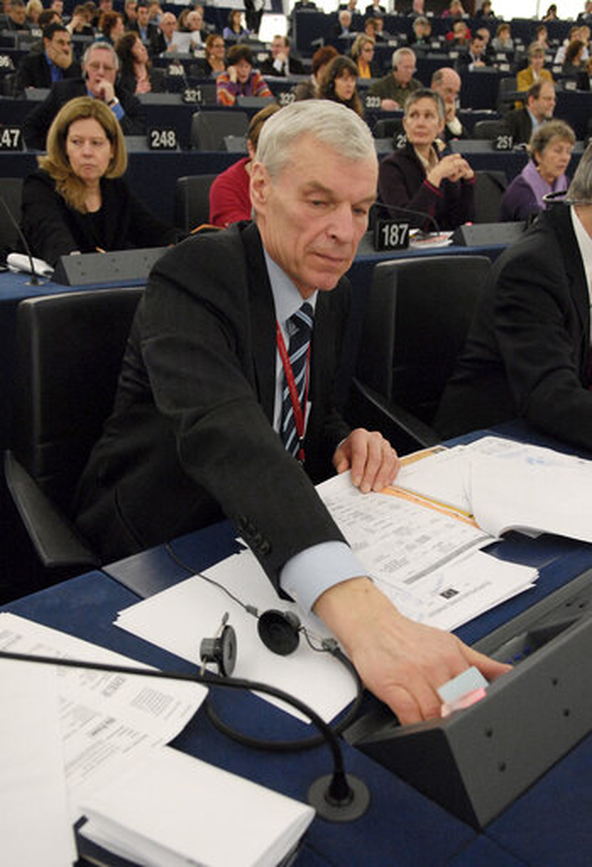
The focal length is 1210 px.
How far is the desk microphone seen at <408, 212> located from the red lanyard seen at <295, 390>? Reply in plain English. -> ~2.16 m
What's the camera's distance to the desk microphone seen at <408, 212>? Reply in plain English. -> I'd estimate 3.63 m.
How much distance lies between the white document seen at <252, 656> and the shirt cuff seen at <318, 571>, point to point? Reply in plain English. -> Around 0.11 m, point to point.
